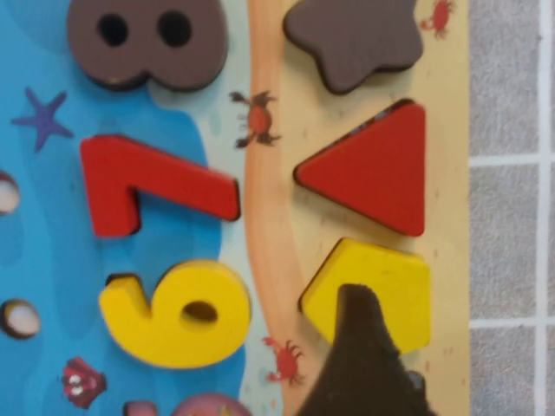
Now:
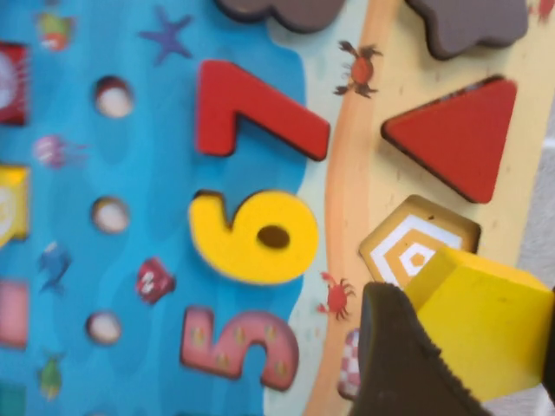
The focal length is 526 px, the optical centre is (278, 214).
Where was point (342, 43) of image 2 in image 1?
[232, 95]
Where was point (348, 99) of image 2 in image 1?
[251, 151]
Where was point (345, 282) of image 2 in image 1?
[291, 343]
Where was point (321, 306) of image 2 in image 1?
[271, 374]
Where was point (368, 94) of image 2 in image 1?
[272, 143]
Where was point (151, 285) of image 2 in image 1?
[80, 388]
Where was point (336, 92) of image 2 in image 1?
[236, 146]
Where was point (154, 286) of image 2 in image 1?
[84, 388]
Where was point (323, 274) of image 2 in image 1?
[265, 340]
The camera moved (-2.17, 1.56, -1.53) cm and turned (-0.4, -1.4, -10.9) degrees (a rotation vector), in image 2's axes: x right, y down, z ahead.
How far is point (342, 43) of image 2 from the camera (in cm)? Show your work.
Same point in image 1: (232, 95)
Lens distortion: small
With the camera's turn undone = (232, 95) rotated by (0.4, 1.4, 10.9) degrees = (268, 86)
Disparity in x = 268 − 342 = -74 px
Pixels from centre = 268 − 278 = -10 px
Depth = (focal length × move right − pixels from centre × move ahead) / disparity = (526 × (-2.17) − (-10) × (-1.53)) / (-74) = (-1141.42 − 15.3) / (-74) = -1156.72 / (-74) = 15.6 cm
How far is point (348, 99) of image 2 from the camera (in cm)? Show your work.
Same point in image 1: (251, 151)
Lens distortion: small
With the camera's turn undone = (251, 151) rotated by (0.4, 1.4, 10.9) degrees = (277, 145)
Disparity in x = 277 − 348 = -71 px
Pixels from centre = 277 − 278 = -1 px
Depth = (focal length × move right − pixels from centre × move ahead) / disparity = (526 × (-2.17) − (-1) × (-1.53)) / (-71) = (-1141.42 − 1.53) / (-71) = -1142.95 / (-71) = 16.1 cm
